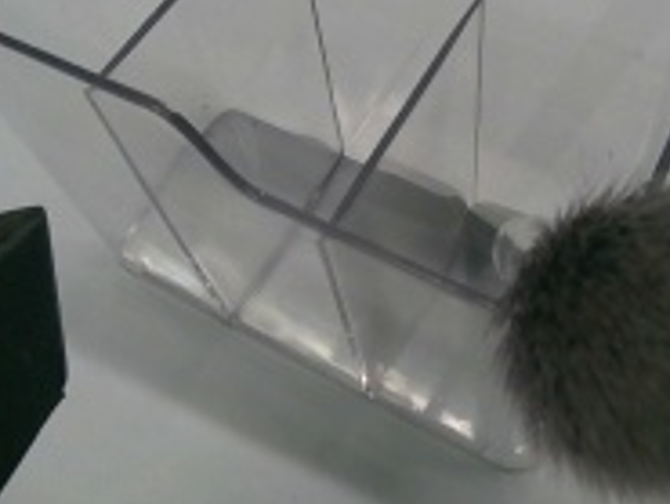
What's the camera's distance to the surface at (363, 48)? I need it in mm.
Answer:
Around 182 mm.
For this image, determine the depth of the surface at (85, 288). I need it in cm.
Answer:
22.1 cm, roughly.
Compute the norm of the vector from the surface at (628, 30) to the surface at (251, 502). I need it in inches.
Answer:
~5.2 in
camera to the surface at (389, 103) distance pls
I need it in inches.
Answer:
Looks like 7.9 in.
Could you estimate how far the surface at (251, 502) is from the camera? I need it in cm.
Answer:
The camera is 18.8 cm from the surface at (251, 502).
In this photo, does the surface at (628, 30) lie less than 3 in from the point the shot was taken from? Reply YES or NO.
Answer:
NO.
